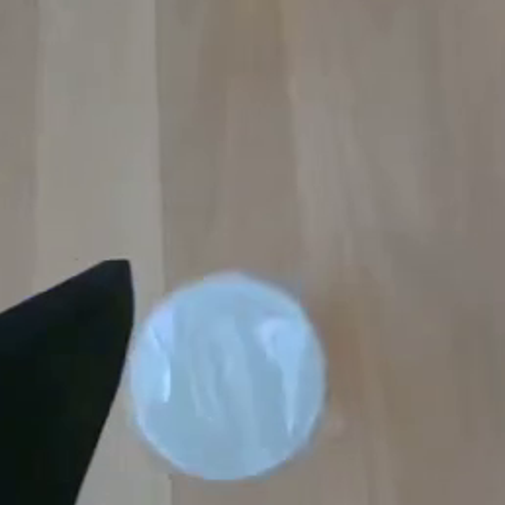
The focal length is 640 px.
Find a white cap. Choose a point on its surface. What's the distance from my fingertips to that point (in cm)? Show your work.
Where the fingertips would meet: at (362, 292), depth ≈ 11.0 cm
White cap: at (226, 367), depth ≈ 14.2 cm
Forward = object depth - fingertip depth = 14.2 - 11.0 = 3.2 cm
Right of the fingertips ≈ -2.7 cm
Down from the fingertips ≈ 2.2 cm
Straight-line distance = √(forward² + right² + down²) = √(3.2² + (-2.7)² + 2.2²) = 4.7 cm
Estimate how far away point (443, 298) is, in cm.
20.3
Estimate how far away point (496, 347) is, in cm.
19.8
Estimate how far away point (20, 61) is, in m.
0.24
